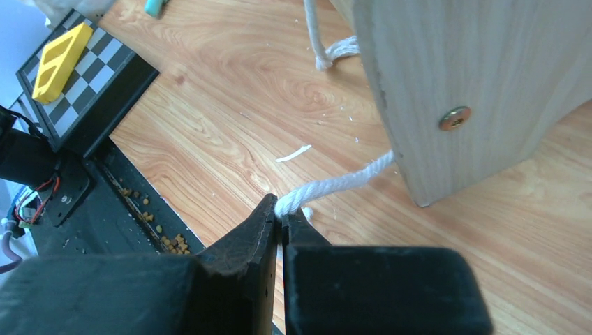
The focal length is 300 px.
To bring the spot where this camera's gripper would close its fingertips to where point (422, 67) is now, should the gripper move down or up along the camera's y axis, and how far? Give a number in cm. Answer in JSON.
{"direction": "up", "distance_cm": 4.6}

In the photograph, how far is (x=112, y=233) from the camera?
31.9 centimetres

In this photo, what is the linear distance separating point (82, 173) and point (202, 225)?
21.4 centimetres

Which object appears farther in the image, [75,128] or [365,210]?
[75,128]

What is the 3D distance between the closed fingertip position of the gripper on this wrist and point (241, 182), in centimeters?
12.9

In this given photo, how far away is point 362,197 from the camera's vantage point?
0.714 feet

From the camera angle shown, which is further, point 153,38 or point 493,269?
point 153,38

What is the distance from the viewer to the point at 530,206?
173mm

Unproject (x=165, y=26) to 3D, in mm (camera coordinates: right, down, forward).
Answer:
(-192, -210, 447)

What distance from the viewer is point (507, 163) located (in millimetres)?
176

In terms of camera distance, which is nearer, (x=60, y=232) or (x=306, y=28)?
(x=306, y=28)

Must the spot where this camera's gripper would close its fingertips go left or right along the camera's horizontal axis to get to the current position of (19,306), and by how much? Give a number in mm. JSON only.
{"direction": "left", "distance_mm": 23}

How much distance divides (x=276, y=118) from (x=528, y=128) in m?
0.191

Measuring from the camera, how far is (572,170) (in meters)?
0.171

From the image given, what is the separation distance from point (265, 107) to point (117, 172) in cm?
23.5

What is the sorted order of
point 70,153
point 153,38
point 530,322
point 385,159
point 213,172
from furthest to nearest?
point 153,38, point 70,153, point 213,172, point 385,159, point 530,322

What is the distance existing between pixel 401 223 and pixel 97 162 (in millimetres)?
392

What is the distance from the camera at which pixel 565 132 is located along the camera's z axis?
17.9 centimetres

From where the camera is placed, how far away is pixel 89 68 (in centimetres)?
41.4

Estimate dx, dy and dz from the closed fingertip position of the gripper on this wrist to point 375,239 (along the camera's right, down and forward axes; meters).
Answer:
(0.062, 0.032, 0.054)

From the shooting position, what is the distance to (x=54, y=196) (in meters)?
0.381

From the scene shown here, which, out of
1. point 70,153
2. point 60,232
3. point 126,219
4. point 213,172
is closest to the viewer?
point 213,172

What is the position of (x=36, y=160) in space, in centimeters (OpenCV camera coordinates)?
(-32.1, -0.7, 37.1)

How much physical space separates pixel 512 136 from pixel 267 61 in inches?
9.43

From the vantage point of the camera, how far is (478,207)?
184 millimetres

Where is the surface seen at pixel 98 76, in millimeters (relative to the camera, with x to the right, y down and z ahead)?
(-257, -118, 392)
